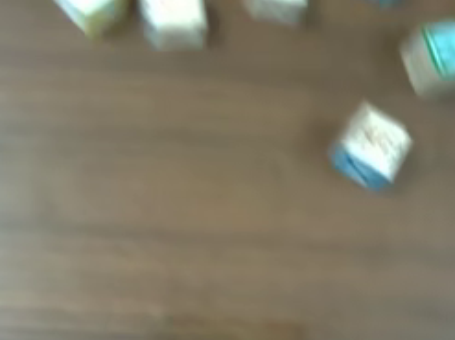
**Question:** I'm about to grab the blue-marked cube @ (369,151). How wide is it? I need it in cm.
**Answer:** about 3.7 centimeters

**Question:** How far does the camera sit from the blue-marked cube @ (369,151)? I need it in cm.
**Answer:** about 33.5 centimeters

